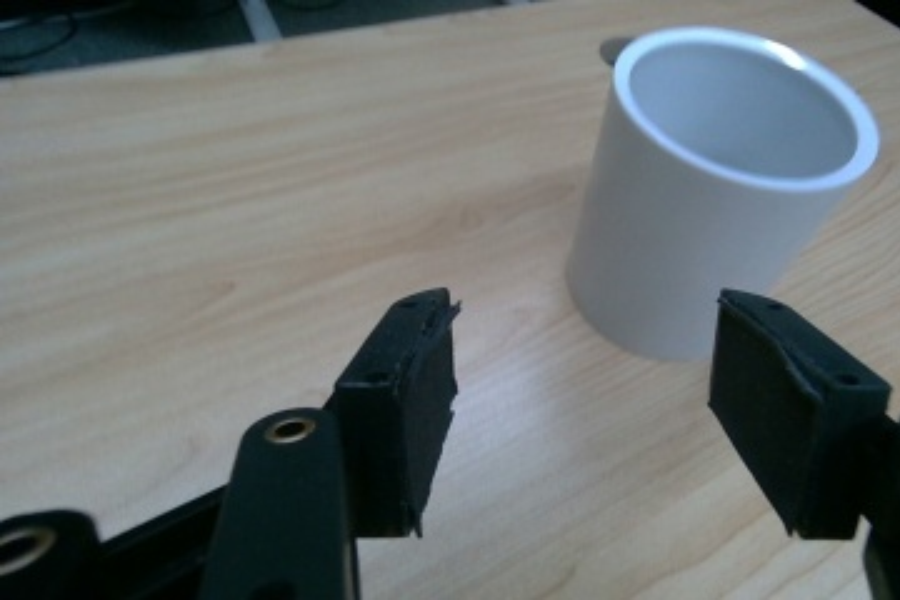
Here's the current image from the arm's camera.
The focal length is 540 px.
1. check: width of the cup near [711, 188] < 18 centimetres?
yes
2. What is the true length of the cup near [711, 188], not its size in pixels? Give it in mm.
around 122 millimetres
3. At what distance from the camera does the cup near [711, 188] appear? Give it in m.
The depth is 0.153 metres.
